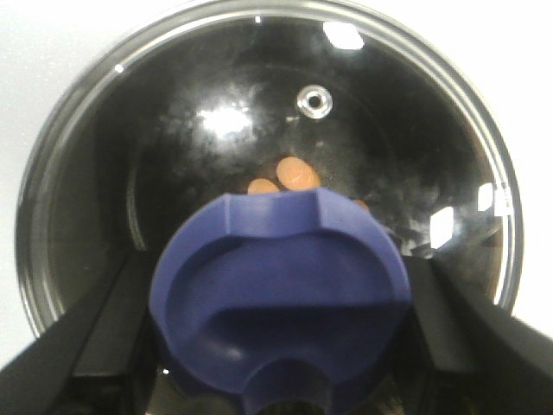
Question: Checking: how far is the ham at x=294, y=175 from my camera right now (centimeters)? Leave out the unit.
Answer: 23.3

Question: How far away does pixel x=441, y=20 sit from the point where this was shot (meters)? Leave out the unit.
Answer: 0.228

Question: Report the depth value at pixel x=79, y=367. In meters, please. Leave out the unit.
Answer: 0.072

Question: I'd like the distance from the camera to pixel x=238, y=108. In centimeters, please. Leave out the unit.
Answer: 23.0

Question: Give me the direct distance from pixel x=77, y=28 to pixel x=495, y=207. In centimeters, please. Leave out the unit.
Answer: 21.5

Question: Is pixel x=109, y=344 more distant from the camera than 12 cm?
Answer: No

